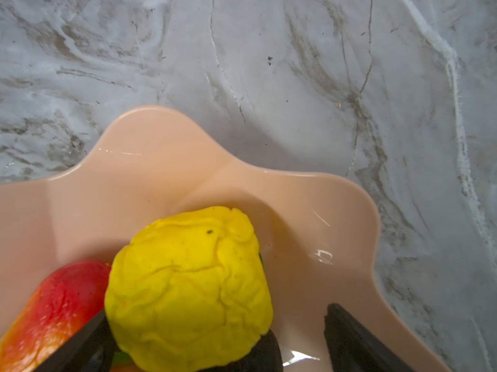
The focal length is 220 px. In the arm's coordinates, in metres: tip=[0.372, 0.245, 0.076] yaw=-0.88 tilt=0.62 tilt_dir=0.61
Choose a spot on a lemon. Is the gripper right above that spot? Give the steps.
Lemon: at (189, 307)
Where the gripper would land: (220, 314)
Gap right in the image ≈ -0.012 m
Gap up in the image ≈ 0.009 m
Image right, in the arm's axes = (cos(yaw), sin(yaw)) = (cos(-0.88), sin(-0.88)) = (0.637, -0.771)
Image up, in the arm's axes = (-sin(yaw), cos(yaw)) = (0.771, 0.637)
Move = gap right × image right + gap up × image up = -0.012 × (0.637, -0.771) + 0.009 × (0.771, 0.637) = (-0.001, 0.015) m
New position = tip + move = (0.372, 0.245) + (-0.001, 0.015) = (0.371, 0.260) m
Length of the move = √((-0.001)² + 0.015²) = 0.015 m
Lined up (within 0.02 m)? 0.015 < 0.02, so yes
